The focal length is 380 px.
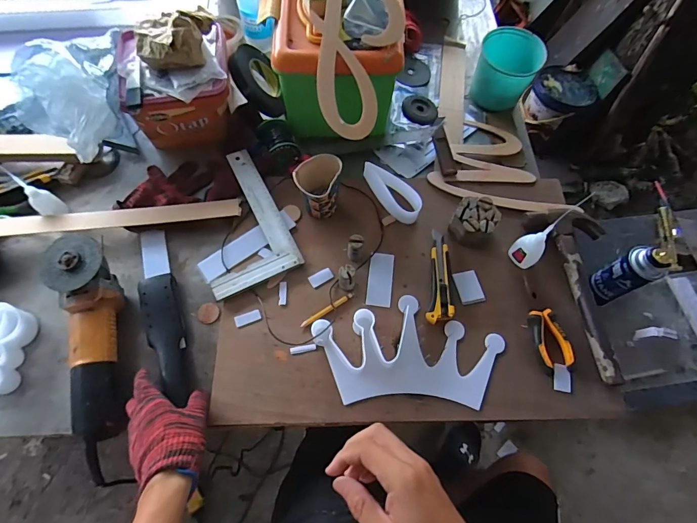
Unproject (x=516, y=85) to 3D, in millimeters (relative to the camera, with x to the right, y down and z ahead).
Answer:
(330, -344, 750)

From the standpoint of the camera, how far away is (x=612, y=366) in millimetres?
548

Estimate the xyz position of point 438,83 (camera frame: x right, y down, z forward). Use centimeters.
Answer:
(19.5, -38.5, 82.6)

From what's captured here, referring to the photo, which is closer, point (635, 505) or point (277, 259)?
point (277, 259)

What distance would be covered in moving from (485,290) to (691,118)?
1606 mm

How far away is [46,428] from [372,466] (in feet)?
1.654

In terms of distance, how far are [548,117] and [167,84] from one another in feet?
4.092

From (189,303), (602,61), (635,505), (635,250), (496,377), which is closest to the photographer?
(496,377)

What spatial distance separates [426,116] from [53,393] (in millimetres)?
799

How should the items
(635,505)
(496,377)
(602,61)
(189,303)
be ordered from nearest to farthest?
(496,377), (189,303), (635,505), (602,61)

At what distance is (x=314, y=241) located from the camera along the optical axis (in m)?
0.651

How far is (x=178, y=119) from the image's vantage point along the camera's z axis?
2.254ft

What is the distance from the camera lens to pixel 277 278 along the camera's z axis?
2.031 ft

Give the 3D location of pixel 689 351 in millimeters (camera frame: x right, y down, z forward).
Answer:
(522, 138, 586)

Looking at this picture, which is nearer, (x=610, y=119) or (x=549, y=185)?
(x=549, y=185)

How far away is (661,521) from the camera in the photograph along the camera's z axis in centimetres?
113.2

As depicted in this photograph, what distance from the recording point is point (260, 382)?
1.810 ft

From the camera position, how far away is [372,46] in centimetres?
59.9

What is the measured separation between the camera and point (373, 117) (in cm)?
56.9

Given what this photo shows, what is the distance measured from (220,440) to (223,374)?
774 millimetres

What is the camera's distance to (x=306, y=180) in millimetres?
609

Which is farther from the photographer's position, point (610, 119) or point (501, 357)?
point (610, 119)

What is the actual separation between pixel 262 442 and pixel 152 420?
0.817 metres
